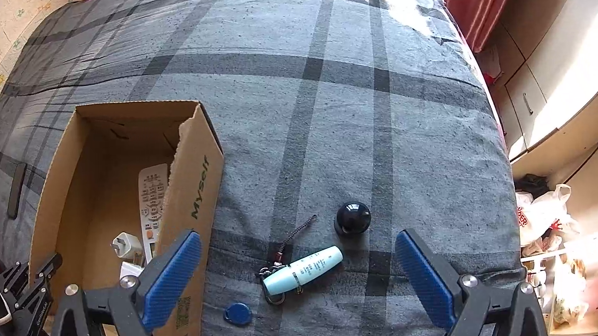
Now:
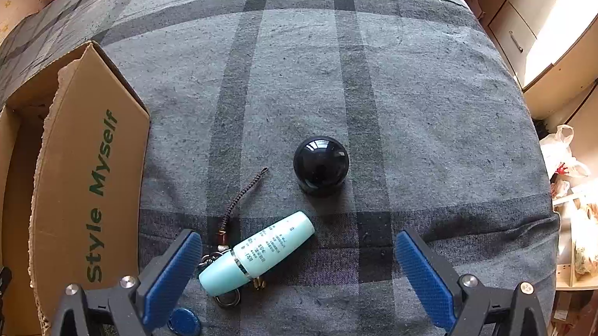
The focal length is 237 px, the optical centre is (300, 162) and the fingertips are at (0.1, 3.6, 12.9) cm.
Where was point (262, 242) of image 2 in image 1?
[311, 263]
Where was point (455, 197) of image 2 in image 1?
[436, 248]
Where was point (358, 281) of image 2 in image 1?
[365, 294]
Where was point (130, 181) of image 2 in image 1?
[210, 207]
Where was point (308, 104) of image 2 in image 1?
[347, 172]
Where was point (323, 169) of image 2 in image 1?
[354, 221]
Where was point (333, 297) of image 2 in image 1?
[347, 302]
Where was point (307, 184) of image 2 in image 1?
[342, 229]
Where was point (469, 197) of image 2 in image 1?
[446, 249]
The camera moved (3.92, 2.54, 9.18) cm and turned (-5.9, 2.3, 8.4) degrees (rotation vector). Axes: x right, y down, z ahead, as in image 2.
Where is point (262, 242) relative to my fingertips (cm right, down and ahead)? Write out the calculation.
Same point in image 1: (311, 263)
Lens distortion: small
Without the rotation = (311, 263) rotated by (5.9, -2.3, -8.4) degrees = (314, 233)
Shift in x = 314 − 262 = 52 px
Pixels from centre = 314 − 300 = 14 px
Depth = (focal length × move right − pixels from centre × move ahead) / shift = (237 × 3.92 − 14 × 9.18) / 52 = (929.04 − 128.52) / 52 = 800.52 / 52 = 15.4 cm
Right of the camera ≈ -2.6 cm
Down from the camera ≈ 5.5 cm
Offset = (right, down, depth) − fingertips = (-2.6, 5.5, 15.4) − (0.1, 3.6, 12.9) = (-2.7, 1.9, 2.5) cm
Between the fingers? no
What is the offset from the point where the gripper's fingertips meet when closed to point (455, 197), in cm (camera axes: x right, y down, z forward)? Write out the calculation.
Same point in image 1: (436, 248)
Lens distortion: too large to triangulate
Depth by eye ≈ 16.8 cm
Right of the camera ≈ 13.2 cm
Down from the camera ≈ 2.9 cm
Offset = (right, down, depth) − fingertips = (13.2, 2.9, 16.8) − (0.1, 3.6, 12.9) = (13.1, -0.7, 3.9) cm
Between the fingers? no
